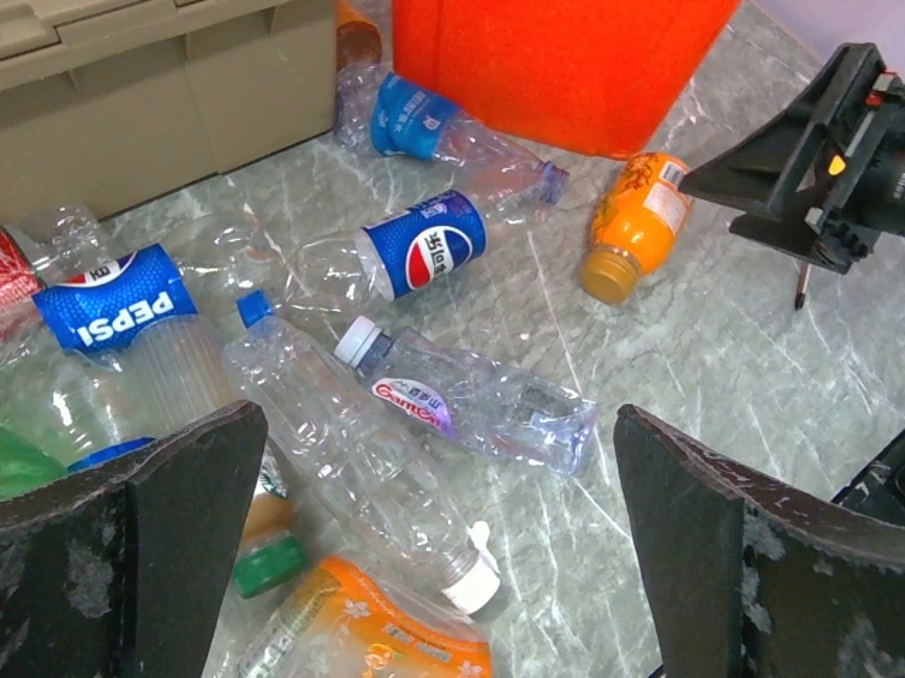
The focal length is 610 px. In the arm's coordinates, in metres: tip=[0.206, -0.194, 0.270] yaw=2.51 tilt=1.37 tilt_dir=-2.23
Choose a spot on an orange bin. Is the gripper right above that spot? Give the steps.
Orange bin: at (566, 69)
Where the gripper would land: (387, 557)
Error right in the image ≈ 0.108 m
Error up in the image ≈ 0.348 m
Image right, in the arm's axes = (cos(yaw), sin(yaw)) = (cos(2.51), sin(2.51)) = (-0.807, 0.590)
Image up, in the arm's axes = (-sin(yaw), cos(yaw)) = (-0.590, -0.807)
Move = error right × image right + error up × image up = 0.108 × (-0.807, 0.590) + 0.348 × (-0.590, -0.807) = (-0.292, -0.217) m
New position = tip + move = (0.206, -0.194) + (-0.292, -0.217) = (-0.086, -0.411) m
Distance to move = √((-0.292)² + (-0.217)²) = 0.364 m
Lined up (within 0.02 m)? 0.364 ≥ 0.02, so no
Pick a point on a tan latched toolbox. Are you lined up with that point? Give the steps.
Tan latched toolbox: at (45, 102)
Where the gripper would land: (387, 557)
Error right in the image ≈ -0.210 m
Error up in the image ≈ 0.217 m
Image right, in the arm's axes = (cos(yaw), sin(yaw)) = (cos(2.51), sin(2.51)) = (-0.807, 0.590)
Image up, in the arm's axes = (-sin(yaw), cos(yaw)) = (-0.590, -0.807)
Move = error right × image right + error up × image up = -0.210 × (-0.807, 0.590) + 0.217 × (-0.590, -0.807) = (0.041, -0.299) m
New position = tip + move = (0.206, -0.194) + (0.041, -0.299) = (0.247, -0.493) m
Distance to move = √(0.041² + (-0.299)²) = 0.302 m
Lined up (within 0.02 m)? 0.302 ≥ 0.02, so no
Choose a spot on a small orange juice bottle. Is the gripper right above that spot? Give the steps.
Small orange juice bottle: at (645, 208)
Where the gripper would land: (387, 557)
Error right in the image ≈ 0.169 m
Error up in the image ≈ 0.244 m
Image right, in the arm's axes = (cos(yaw), sin(yaw)) = (cos(2.51), sin(2.51)) = (-0.807, 0.590)
Image up, in the arm's axes = (-sin(yaw), cos(yaw)) = (-0.590, -0.807)
Move = error right × image right + error up × image up = 0.169 × (-0.807, 0.590) + 0.244 × (-0.590, -0.807) = (-0.280, -0.097) m
New position = tip + move = (0.206, -0.194) + (-0.280, -0.097) = (-0.074, -0.291) m
Distance to move = √((-0.280)² + (-0.097)²) = 0.296 m
Lined up (within 0.02 m)? 0.296 ≥ 0.02, so no
